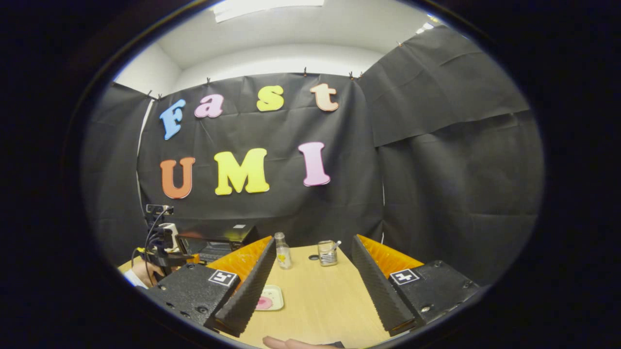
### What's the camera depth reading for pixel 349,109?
40.2 inches.

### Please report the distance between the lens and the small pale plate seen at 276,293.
14.9 inches.

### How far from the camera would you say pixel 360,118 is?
40.6 inches.

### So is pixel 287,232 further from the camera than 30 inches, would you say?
Yep.

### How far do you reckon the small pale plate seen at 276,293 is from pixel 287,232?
21.0 inches.

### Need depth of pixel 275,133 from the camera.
37.4 inches.

